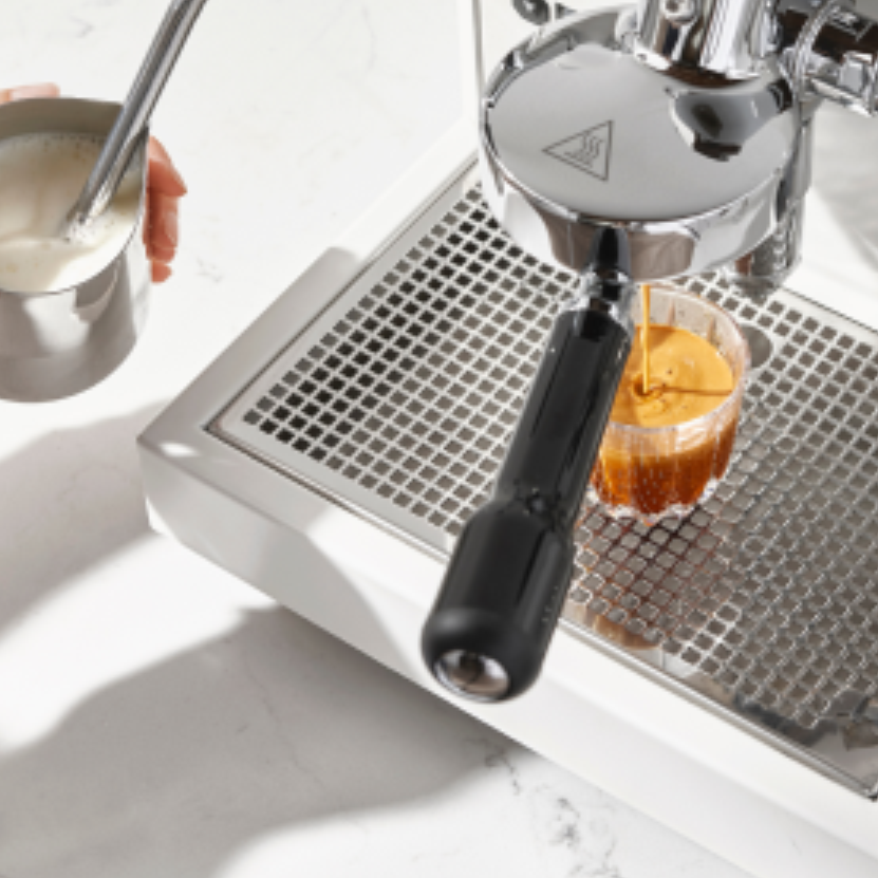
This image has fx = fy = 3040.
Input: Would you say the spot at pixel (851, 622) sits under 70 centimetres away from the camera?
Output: no
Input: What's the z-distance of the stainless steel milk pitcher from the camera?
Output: approx. 97.8 centimetres
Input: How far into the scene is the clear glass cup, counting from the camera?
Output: approx. 94.8 centimetres
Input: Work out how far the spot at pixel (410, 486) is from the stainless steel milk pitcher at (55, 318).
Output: approx. 12.8 centimetres
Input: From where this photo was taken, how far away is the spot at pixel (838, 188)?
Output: approx. 101.0 centimetres
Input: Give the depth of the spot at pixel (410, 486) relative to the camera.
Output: approx. 99.0 centimetres
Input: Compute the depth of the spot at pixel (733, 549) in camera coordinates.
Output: approx. 96.5 centimetres
